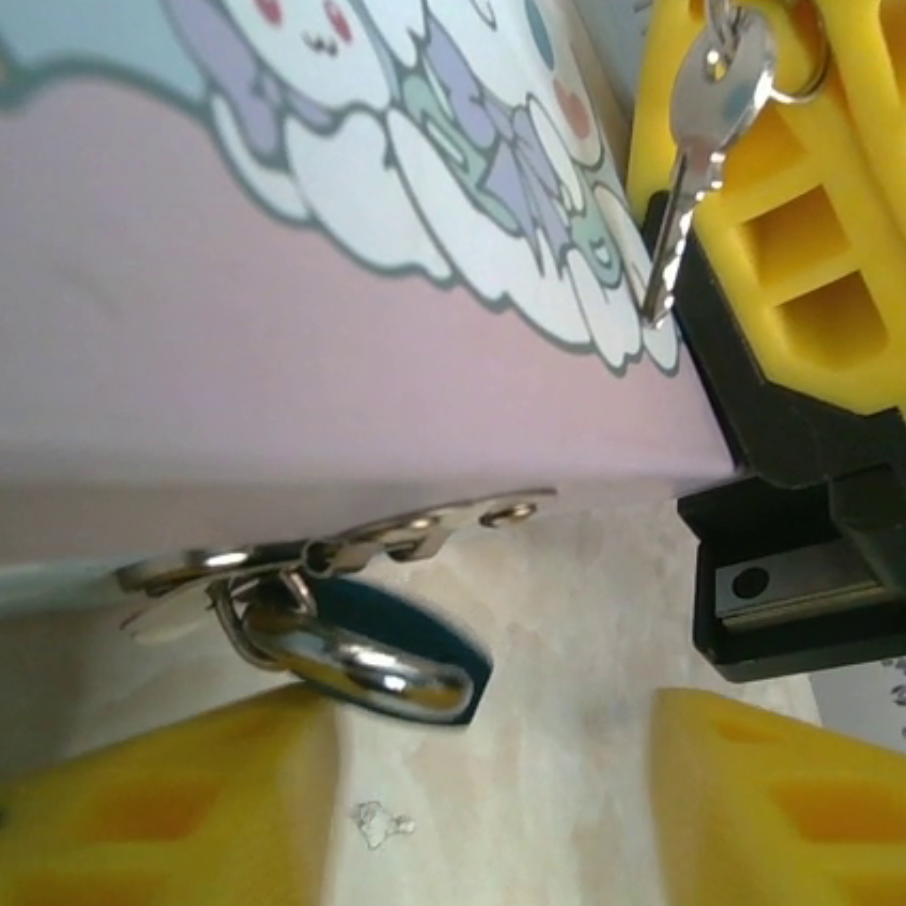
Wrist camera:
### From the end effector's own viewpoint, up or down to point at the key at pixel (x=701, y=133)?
up

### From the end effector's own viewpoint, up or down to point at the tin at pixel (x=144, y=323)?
up

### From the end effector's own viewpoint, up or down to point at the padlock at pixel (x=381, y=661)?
up

